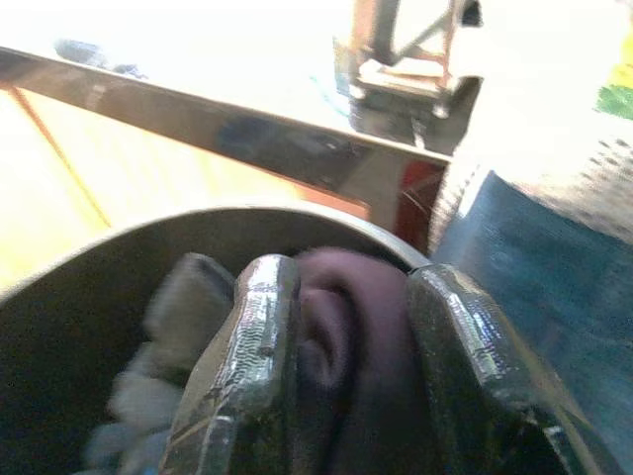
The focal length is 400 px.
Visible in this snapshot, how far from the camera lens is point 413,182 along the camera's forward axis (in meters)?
0.448

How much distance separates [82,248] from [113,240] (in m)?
0.018

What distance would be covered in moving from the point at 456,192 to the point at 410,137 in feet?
0.327

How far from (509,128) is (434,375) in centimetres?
20.2

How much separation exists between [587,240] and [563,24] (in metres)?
0.132

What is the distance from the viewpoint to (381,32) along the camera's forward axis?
0.367 m

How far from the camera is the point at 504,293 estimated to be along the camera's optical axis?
1.086 feet

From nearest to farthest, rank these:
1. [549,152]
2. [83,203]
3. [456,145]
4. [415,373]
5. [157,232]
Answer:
1. [415,373]
2. [549,152]
3. [157,232]
4. [456,145]
5. [83,203]

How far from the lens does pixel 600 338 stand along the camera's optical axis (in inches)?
11.16

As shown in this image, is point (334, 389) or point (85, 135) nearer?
point (334, 389)

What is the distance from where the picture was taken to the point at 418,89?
1.514ft

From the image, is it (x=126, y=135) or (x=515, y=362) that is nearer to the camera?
(x=515, y=362)

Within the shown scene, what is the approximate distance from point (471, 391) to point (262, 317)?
0.036 meters

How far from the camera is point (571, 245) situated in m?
0.258

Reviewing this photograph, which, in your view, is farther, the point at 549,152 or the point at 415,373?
the point at 549,152

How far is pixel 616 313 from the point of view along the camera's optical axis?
267mm

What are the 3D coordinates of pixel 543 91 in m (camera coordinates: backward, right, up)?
(-0.202, 0.113, 0.072)

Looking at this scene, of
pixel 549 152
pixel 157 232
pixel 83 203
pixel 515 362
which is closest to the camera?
pixel 515 362

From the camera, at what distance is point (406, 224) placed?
1.621 feet

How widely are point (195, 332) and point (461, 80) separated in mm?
401

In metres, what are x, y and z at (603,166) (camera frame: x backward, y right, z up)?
(-0.205, 0.146, 0.035)

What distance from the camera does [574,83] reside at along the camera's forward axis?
0.620 ft

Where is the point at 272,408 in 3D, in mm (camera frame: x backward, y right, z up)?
(-57, -7, -25)
